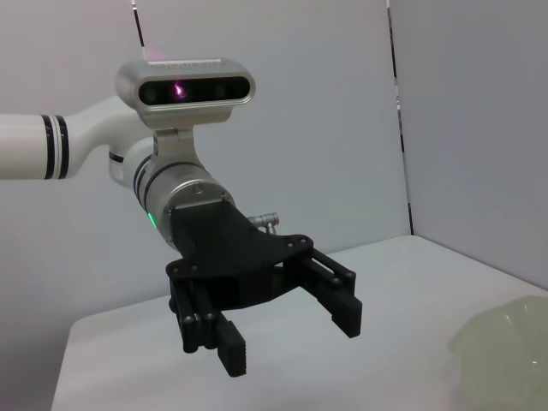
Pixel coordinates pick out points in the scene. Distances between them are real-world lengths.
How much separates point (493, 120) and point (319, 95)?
0.290 meters

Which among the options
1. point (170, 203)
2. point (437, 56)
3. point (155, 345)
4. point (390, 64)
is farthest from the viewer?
point (390, 64)

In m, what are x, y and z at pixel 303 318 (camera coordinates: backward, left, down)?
(-0.695, -0.032, 0.150)

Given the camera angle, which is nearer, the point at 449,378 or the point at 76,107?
the point at 449,378

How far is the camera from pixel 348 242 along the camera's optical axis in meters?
0.948

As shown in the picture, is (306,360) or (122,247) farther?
(122,247)

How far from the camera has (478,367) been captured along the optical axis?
1.493 feet

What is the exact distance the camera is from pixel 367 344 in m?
0.604

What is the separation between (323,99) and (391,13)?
0.581 ft

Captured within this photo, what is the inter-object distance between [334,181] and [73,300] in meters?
0.479

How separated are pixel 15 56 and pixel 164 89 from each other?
0.553m

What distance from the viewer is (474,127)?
73.4 cm

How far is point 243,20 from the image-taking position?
816 millimetres

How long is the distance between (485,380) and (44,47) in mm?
712

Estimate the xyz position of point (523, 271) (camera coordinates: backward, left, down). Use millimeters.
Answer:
(-708, -329, 88)

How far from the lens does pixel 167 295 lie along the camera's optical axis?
0.884 meters

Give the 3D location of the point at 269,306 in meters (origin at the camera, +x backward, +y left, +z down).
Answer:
(-0.753, 0.015, 0.144)

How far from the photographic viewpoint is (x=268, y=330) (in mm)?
680

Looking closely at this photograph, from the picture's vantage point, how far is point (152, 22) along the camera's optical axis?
0.786 m

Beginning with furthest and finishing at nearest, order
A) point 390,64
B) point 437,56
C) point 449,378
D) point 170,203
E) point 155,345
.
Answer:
1. point 390,64
2. point 437,56
3. point 155,345
4. point 449,378
5. point 170,203

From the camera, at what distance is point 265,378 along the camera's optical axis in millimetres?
565

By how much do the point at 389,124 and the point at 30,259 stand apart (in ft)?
2.075

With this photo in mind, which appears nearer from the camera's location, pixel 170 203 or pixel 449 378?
pixel 170 203
